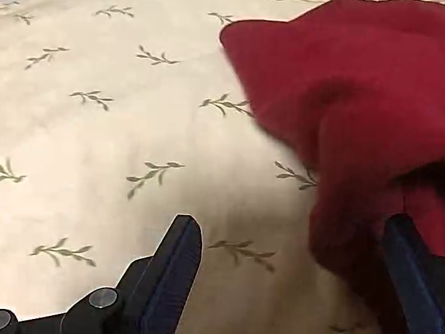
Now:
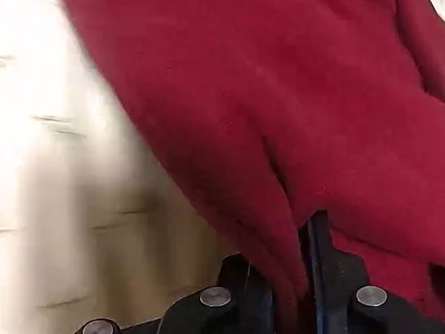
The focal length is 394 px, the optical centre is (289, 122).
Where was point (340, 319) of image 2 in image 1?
on the gripper
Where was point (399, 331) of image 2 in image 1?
on the gripper
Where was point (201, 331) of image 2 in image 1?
on the gripper
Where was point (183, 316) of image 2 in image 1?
on the gripper
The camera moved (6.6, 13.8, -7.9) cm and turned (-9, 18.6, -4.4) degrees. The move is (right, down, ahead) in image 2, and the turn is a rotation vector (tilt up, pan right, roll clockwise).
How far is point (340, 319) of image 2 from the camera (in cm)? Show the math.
Match in image 1: it moves with the camera, so can't triangulate
Depth ≈ 7.3 cm
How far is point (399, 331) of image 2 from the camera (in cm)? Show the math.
Match in image 1: it moves with the camera, so can't triangulate
Depth ≈ 6.6 cm
